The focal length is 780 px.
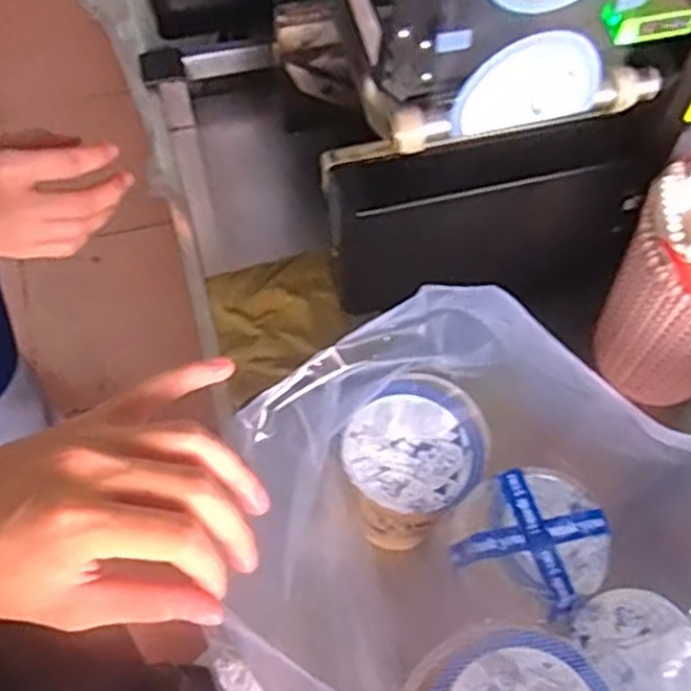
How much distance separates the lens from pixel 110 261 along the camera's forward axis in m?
1.677

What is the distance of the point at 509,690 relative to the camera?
37.5 cm

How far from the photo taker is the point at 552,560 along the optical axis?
42.7 cm

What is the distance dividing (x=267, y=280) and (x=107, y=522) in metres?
0.437

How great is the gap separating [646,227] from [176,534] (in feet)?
1.298

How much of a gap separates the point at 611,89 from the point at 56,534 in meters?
0.435

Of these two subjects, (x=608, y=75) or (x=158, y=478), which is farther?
(x=608, y=75)

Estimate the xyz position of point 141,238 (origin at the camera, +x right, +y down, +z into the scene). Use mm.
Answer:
(-423, -217, 1668)

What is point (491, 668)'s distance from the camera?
1.249ft

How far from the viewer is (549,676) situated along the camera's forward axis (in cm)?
37.8

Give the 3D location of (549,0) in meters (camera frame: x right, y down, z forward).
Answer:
(0.114, -0.191, 0.452)

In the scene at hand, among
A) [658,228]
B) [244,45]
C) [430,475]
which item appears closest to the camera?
[430,475]

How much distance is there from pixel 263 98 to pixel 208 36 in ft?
0.255

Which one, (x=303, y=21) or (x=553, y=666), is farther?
(x=303, y=21)

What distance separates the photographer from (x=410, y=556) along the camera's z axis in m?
0.608

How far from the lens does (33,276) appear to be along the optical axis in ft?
5.420

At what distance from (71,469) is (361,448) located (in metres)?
0.217

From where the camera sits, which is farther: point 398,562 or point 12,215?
point 398,562

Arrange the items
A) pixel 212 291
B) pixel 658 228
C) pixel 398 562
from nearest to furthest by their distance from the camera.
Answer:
pixel 658 228, pixel 398 562, pixel 212 291

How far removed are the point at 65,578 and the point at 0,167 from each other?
0.991 ft

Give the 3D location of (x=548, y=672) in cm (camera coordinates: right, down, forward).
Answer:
(10.3, 16.7, 37.9)

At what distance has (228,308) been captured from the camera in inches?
27.11

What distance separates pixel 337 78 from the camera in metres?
0.696
